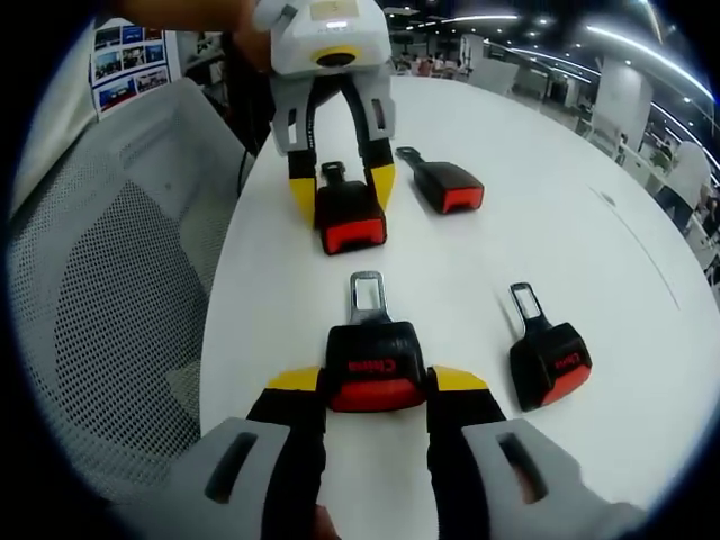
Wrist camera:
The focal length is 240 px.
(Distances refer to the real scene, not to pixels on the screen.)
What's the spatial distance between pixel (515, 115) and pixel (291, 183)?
820 millimetres
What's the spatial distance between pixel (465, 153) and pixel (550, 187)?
156 millimetres
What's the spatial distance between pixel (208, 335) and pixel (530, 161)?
523 millimetres
